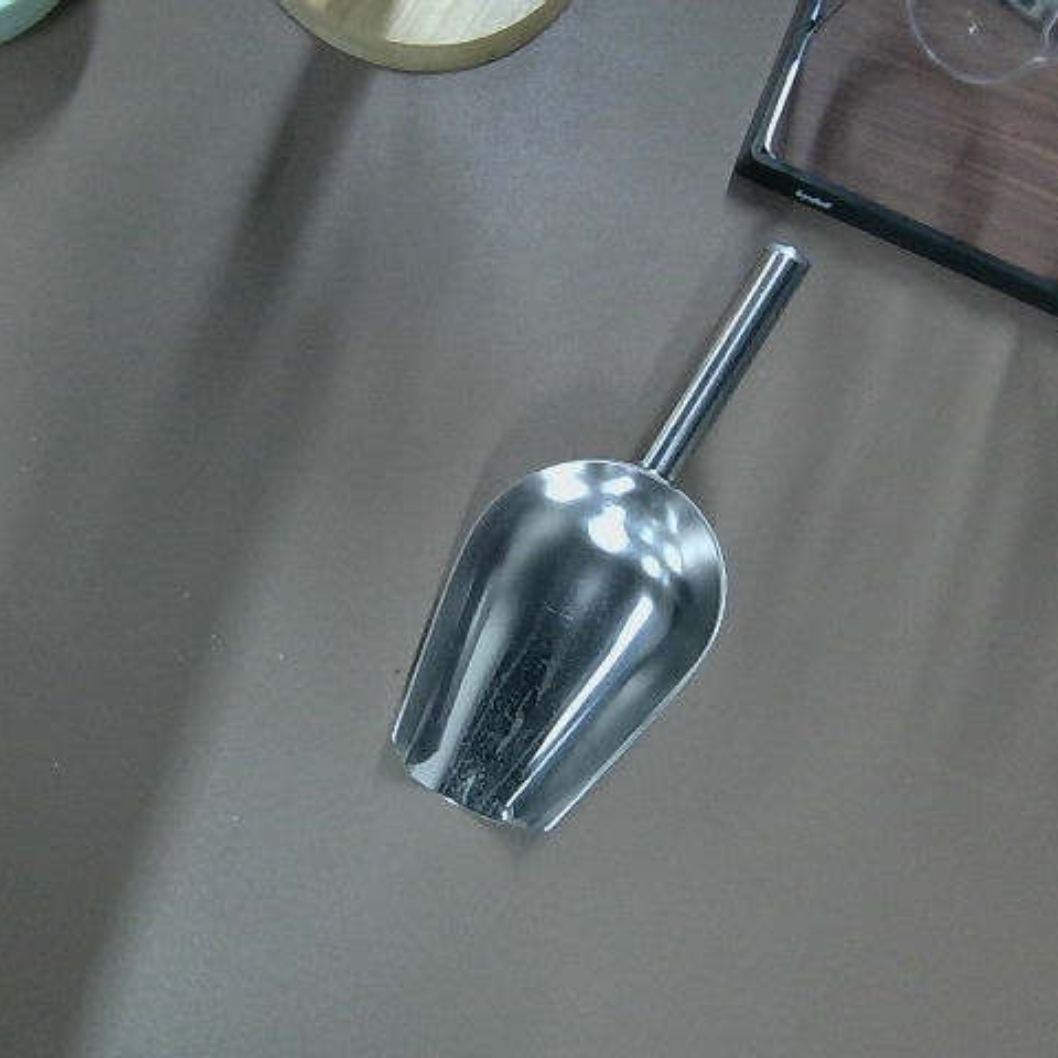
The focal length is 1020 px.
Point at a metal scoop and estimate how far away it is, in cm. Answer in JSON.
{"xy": [578, 611], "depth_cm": 38.3}
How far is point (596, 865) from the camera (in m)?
0.40
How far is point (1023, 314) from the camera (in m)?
0.43
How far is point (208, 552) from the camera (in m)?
0.39
